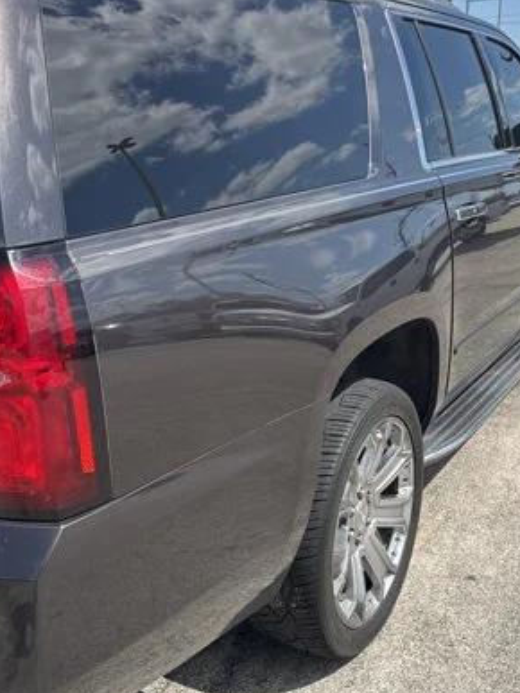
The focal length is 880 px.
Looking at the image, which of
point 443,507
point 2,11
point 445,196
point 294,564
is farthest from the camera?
point 443,507

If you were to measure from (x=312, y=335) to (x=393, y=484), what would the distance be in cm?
94

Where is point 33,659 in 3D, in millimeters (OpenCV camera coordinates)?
(-433, 599, 1643)

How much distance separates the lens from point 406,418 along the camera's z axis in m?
2.89

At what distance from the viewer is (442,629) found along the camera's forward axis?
291 centimetres

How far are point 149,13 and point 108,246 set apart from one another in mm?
557

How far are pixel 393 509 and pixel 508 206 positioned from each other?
59.8 inches

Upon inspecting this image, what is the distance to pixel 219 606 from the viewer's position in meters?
2.11

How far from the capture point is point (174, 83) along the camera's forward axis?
6.36ft

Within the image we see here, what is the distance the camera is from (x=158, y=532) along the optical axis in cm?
184

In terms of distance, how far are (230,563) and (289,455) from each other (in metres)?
0.31

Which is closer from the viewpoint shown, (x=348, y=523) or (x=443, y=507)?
(x=348, y=523)

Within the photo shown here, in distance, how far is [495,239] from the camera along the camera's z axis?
363 cm

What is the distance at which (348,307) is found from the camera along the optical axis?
2.40 m

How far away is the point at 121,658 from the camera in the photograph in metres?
1.84

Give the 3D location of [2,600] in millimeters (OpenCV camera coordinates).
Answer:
(-477, 473, 1598)

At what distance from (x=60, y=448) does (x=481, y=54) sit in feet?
10.3

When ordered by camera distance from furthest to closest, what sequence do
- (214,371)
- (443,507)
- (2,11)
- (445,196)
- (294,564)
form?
1. (443,507)
2. (445,196)
3. (294,564)
4. (214,371)
5. (2,11)

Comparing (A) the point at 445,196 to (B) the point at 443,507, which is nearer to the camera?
(A) the point at 445,196

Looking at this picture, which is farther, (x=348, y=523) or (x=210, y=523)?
(x=348, y=523)

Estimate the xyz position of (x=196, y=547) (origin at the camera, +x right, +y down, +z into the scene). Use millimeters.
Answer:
(-143, 453, 1962)

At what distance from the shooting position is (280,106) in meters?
2.33

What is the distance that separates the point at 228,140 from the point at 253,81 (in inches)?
8.4
